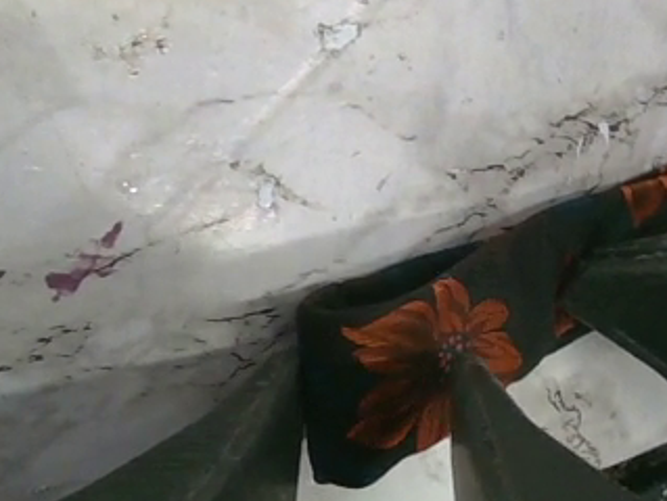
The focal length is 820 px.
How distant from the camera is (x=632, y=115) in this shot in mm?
201

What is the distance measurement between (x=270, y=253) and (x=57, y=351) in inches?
1.56

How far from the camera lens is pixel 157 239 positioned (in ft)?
0.45

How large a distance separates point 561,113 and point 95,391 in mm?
117

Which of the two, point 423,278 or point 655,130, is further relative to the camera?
point 655,130

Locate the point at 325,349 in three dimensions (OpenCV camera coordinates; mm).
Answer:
(-1, 18, 148)

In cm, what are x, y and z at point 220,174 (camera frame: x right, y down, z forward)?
(-1.9, -1.3, 14.0)

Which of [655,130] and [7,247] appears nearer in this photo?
[7,247]

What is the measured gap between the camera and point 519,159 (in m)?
0.18

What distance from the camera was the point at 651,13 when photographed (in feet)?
0.64

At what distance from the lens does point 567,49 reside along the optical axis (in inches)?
7.14

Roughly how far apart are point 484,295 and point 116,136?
8.0 cm

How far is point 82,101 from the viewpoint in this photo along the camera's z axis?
0.12 metres

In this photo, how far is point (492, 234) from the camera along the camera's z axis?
0.18 m

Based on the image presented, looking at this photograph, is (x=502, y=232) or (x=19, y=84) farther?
(x=502, y=232)

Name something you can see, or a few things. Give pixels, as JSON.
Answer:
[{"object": "flowered tie", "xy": [415, 351]}]

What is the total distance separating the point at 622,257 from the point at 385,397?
0.225ft

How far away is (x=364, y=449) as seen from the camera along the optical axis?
155mm
